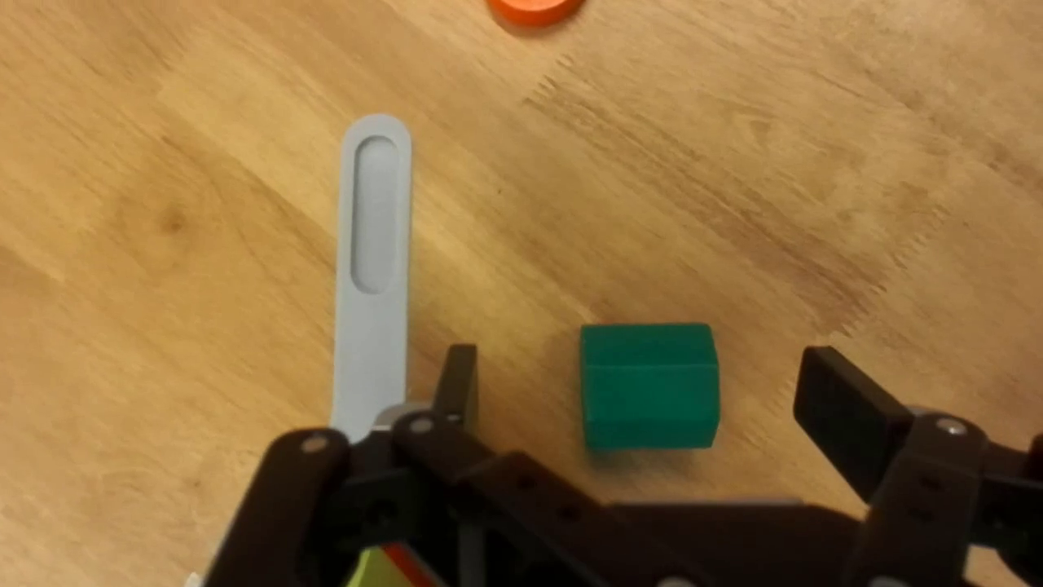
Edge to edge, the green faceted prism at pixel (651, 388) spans 3.8 centimetres.
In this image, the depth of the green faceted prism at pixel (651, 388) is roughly 16.7 centimetres.
